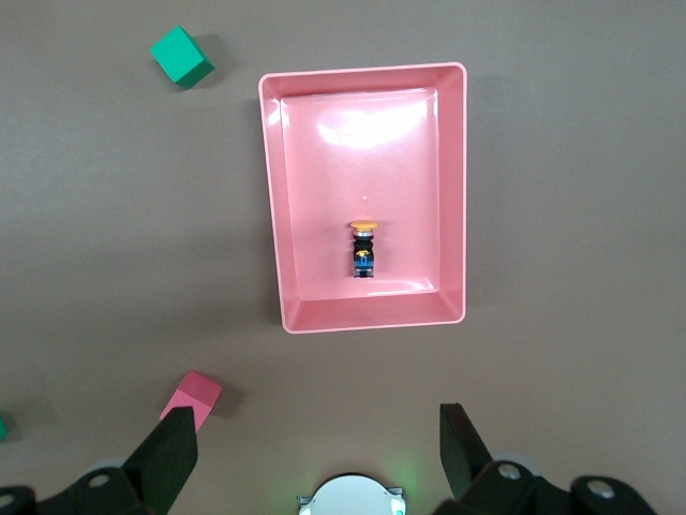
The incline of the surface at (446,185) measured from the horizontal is 85°.
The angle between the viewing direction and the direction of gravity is 14°.
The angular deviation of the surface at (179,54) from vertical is 89°.
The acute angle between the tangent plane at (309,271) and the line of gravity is 90°.
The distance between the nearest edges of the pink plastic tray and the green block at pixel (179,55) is 8.4cm.
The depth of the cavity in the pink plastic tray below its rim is 9.3cm.
